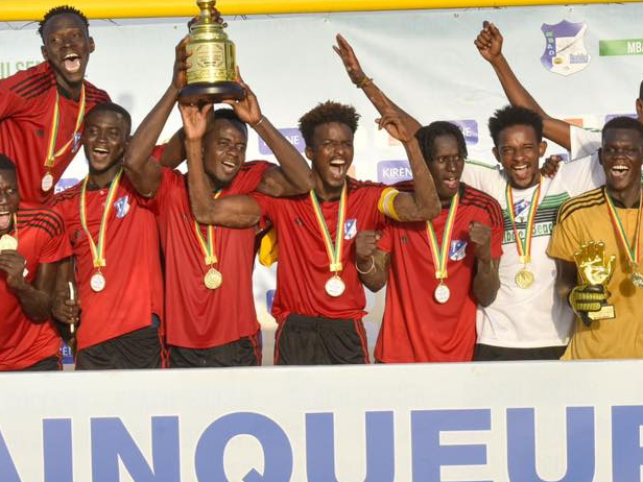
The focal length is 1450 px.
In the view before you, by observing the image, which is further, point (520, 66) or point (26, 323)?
point (520, 66)

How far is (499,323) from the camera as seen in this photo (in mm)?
7067

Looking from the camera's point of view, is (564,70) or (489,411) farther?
(564,70)

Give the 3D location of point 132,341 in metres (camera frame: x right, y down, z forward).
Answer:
(-0.91, 0.48, 7.09)

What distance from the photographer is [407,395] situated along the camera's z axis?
6406 mm

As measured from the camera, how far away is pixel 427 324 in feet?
23.2

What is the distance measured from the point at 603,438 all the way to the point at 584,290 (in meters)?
0.70

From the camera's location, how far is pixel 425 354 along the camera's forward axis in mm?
7045

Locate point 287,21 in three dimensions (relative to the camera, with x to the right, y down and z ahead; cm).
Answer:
(-22, -146, 964)

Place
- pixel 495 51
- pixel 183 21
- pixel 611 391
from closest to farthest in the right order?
pixel 611 391
pixel 495 51
pixel 183 21

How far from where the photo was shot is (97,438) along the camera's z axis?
21.3 feet

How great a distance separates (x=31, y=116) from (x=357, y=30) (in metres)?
2.83

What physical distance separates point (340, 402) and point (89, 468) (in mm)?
1138

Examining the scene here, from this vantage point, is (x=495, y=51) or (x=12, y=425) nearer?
(x=12, y=425)

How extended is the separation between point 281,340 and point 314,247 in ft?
1.59

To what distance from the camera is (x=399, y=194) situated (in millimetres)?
7033

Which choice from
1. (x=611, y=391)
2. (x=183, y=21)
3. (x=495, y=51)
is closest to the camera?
(x=611, y=391)

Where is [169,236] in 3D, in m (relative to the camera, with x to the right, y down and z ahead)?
(-0.74, -0.02, 7.16)

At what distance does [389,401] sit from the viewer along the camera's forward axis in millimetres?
6413

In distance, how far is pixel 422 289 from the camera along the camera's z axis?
7.09 m

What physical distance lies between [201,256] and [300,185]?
0.59 m

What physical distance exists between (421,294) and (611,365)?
1.14 meters

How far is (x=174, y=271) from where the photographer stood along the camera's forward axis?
7136mm
